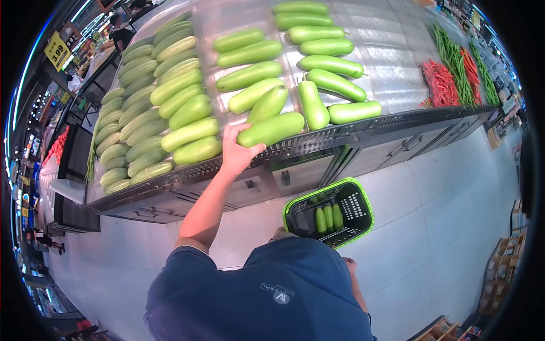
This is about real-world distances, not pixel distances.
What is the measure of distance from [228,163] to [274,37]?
21.54 inches

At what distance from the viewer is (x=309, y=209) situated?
4.476 ft

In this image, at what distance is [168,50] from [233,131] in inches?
20.37

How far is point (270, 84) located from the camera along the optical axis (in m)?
0.501

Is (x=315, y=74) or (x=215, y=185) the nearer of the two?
(x=215, y=185)

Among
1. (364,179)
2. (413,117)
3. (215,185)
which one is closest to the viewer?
(215,185)

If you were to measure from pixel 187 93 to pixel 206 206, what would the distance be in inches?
16.01

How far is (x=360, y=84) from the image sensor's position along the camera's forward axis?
0.570 m

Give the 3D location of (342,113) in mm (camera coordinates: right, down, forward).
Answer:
(243, -203, 529)

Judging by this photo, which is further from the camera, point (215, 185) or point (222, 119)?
point (222, 119)

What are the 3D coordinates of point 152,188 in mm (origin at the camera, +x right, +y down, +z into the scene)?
(-536, 65, 661)

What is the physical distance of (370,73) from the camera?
20.78 inches

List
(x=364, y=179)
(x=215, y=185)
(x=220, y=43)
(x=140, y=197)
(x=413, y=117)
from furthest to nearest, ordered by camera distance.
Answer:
(x=364, y=179)
(x=140, y=197)
(x=413, y=117)
(x=220, y=43)
(x=215, y=185)

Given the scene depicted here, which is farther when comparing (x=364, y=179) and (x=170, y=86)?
(x=364, y=179)

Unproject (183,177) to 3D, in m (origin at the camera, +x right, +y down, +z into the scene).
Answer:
(-0.354, 0.013, 0.645)

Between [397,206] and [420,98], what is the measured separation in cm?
115.3

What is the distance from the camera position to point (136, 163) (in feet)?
1.851

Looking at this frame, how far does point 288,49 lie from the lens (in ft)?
1.784

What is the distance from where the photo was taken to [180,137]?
0.525 meters

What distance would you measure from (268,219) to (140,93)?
4.287 feet

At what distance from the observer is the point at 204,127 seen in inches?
20.57

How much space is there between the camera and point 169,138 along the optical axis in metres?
0.528

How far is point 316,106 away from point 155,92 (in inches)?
23.74
